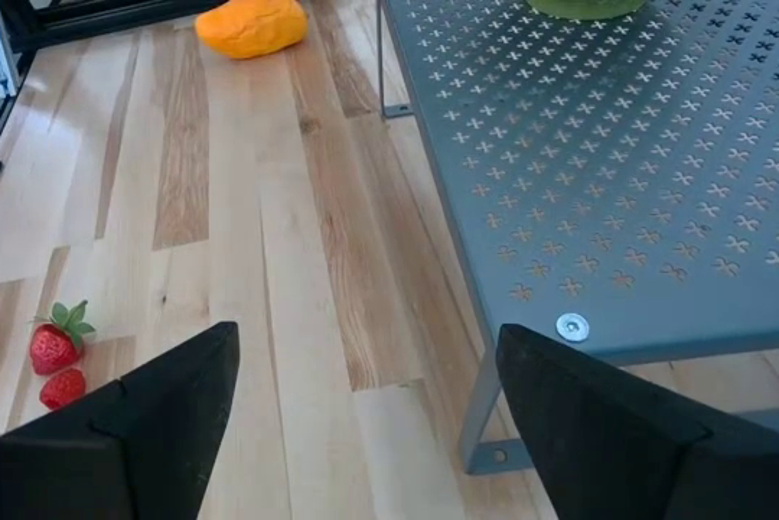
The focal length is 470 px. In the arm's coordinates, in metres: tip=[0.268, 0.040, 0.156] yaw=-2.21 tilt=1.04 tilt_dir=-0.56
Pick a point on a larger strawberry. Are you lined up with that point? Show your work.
Larger strawberry: at (56, 344)
Where the gripper would land if lowered straight down: (396, 506)
Gap right in the image ≈ -0.208 m
Gap up in the image ≈ 0.095 m
Image right, in the arm's axes = (cos(yaw), sin(yaw)) = (cos(-2.21), sin(-2.21)) = (-0.597, -0.803)
Image up, in the arm's axes = (-sin(yaw), cos(yaw)) = (0.803, -0.597)
Move = gap right × image right + gap up × image up = -0.208 × (-0.597, -0.803) + 0.095 × (0.803, -0.597) = (0.200, 0.110) m
Target = tip + move = (0.268, 0.040) + (0.200, 0.110) = (0.468, 0.150) m
Distance to move = √(0.200² + 0.110²) = 0.228 m
Lined up (within 0.02 m)? 0.228 ≥ 0.02, so no
